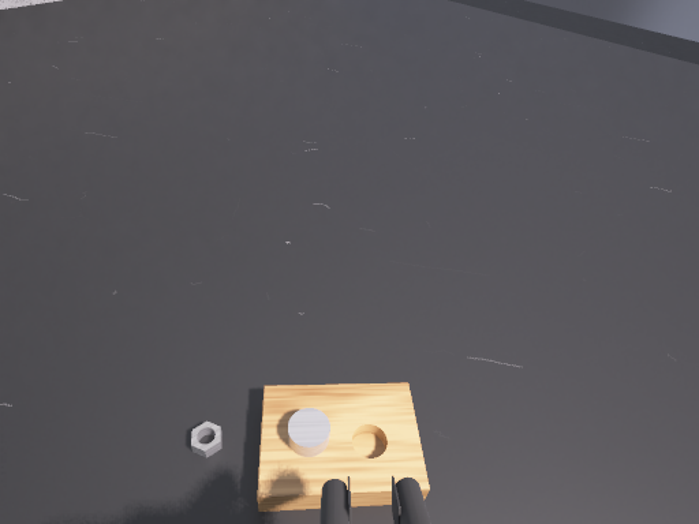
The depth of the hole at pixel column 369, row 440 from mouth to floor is 0.3 inches.
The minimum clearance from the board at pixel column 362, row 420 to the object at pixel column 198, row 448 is 0.7 inches.
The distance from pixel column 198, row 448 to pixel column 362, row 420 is 2.9 inches.
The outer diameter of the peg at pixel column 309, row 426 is 0.7 inches.
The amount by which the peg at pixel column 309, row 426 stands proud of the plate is 0.4 inches.
